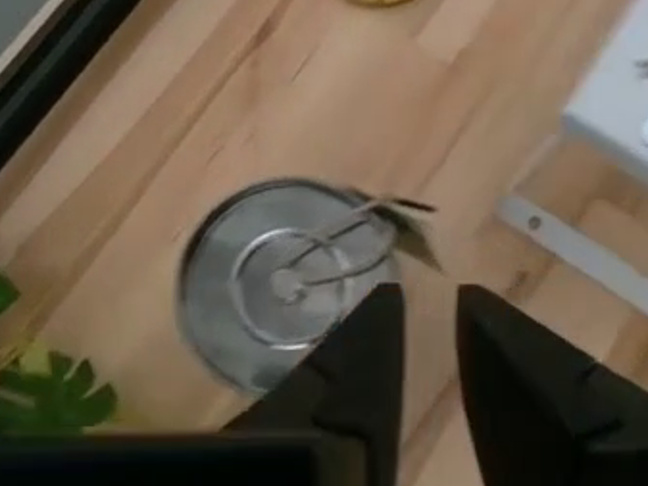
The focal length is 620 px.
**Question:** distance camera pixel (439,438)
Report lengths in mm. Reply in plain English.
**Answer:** The camera sees pixel (439,438) at a depth of 283 millimetres.

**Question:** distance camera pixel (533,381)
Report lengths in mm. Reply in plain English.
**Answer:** The camera sees pixel (533,381) at a depth of 68 millimetres.

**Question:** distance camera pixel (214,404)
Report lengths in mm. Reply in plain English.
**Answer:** The camera sees pixel (214,404) at a depth of 294 millimetres.

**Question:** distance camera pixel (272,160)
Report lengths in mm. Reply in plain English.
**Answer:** The camera sees pixel (272,160) at a depth of 310 millimetres.

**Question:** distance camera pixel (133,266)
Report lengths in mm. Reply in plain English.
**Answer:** The camera sees pixel (133,266) at a depth of 308 millimetres.

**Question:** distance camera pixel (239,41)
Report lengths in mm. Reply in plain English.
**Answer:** The camera sees pixel (239,41) at a depth of 321 millimetres.

